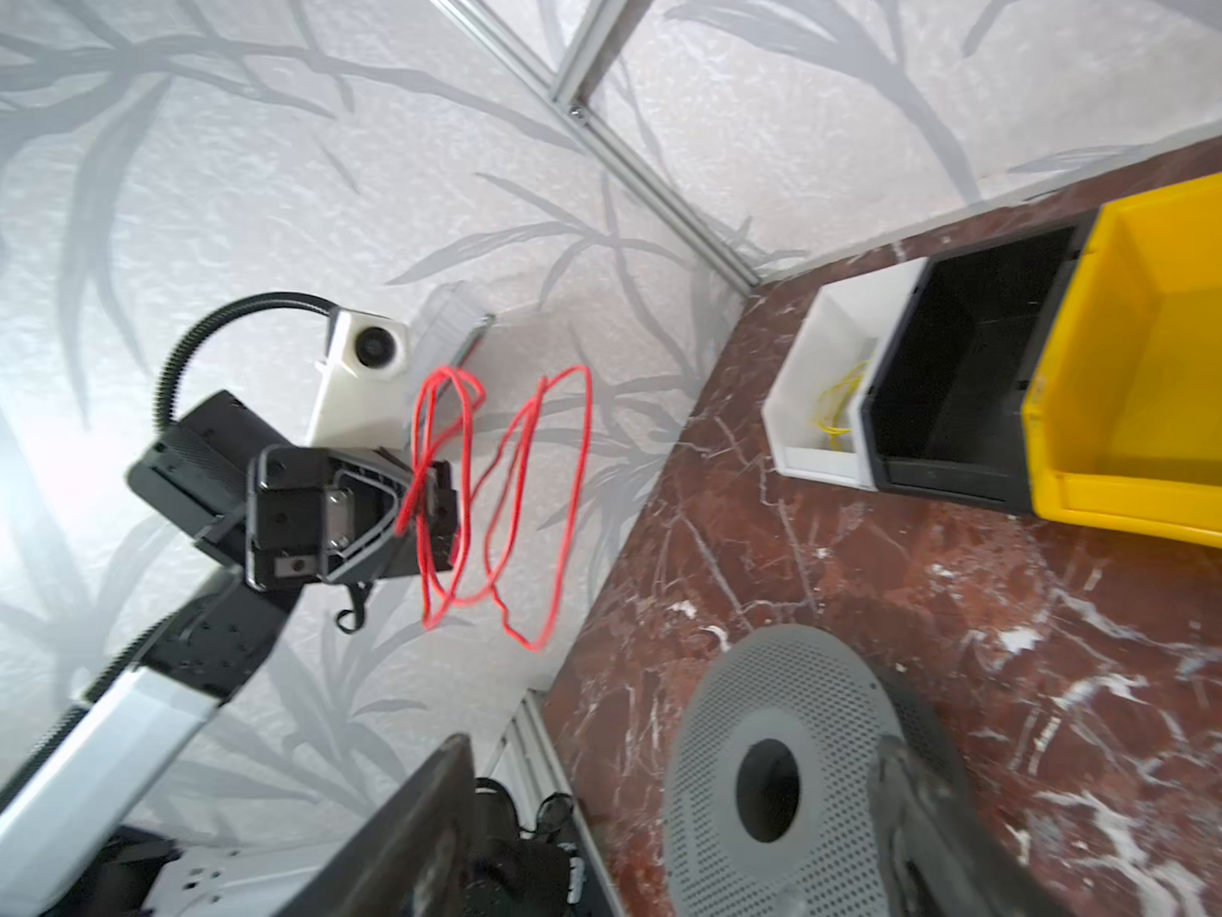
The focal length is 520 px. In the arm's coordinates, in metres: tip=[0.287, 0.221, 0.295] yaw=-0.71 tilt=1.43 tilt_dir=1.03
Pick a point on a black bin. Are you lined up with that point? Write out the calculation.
Black bin: at (941, 480)
Where the gripper would land, going straight down: below the picture
Error right in the picture ≈ 0.025 m
Error up in the picture ≈ 0.233 m
Picture right, in the arm's axes = (cos(yaw), sin(yaw)) = (cos(-0.71), sin(-0.71)) = (0.758, -0.652)
Picture up, in the arm's axes = (-sin(yaw), cos(yaw)) = (0.652, 0.758)
Move = error right * picture right + error up * picture up = 0.025 * (0.758, -0.652) + 0.233 * (0.652, 0.758) = (0.171, 0.160) m
Target = tip + move = (0.287, 0.221) + (0.171, 0.160) = (0.458, 0.381) m
Distance to move = sqrt(0.171^2 + 0.160^2) = 0.234 m
Lined up (within 0.02 m)? 0.234 >= 0.02, so no
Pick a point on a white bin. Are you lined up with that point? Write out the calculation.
White bin: at (815, 468)
Where the gripper would land, going straight down: below the picture
Error right in the picture ≈ -0.063 m
Error up in the picture ≈ 0.325 m
Picture right, in the arm's axes = (cos(yaw), sin(yaw)) = (cos(-0.71), sin(-0.71)) = (0.758, -0.652)
Picture up, in the arm's axes = (-sin(yaw), cos(yaw)) = (0.652, 0.758)
Move = error right * picture right + error up * picture up = -0.063 * (0.758, -0.652) + 0.325 * (0.652, 0.758) = (0.164, 0.287) m
Target = tip + move = (0.287, 0.221) + (0.164, 0.287) = (0.451, 0.508) m
Distance to move = sqrt(0.164^2 + 0.287^2) = 0.331 m
Lined up (within 0.02 m)? 0.331 >= 0.02, so no
